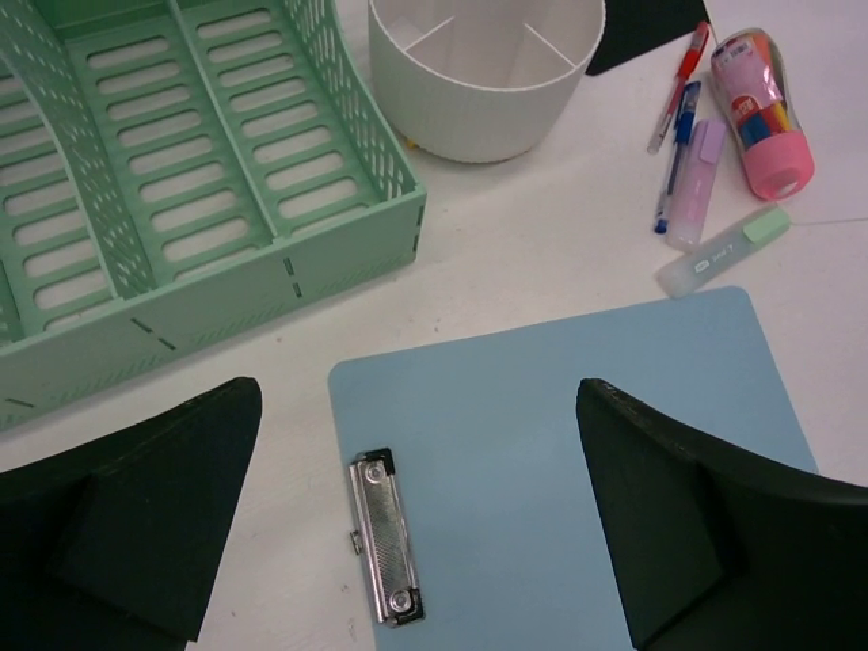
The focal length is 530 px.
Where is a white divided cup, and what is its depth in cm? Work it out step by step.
Location: (441, 95)
Edges: (375, 81), (578, 81)
Size in the image = 578 − 375 = 203 px
True size ≈ 12.7 cm
Distance = focal length × true size ÷ size in the image = 530 × 12.7 ÷ 203 = 33.2 cm
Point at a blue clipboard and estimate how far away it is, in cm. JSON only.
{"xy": [475, 414], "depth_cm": 33.9}
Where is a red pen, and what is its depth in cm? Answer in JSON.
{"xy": [700, 37], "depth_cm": 45.3}
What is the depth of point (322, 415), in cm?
32.8
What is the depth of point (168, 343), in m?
0.302
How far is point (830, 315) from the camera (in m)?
0.391
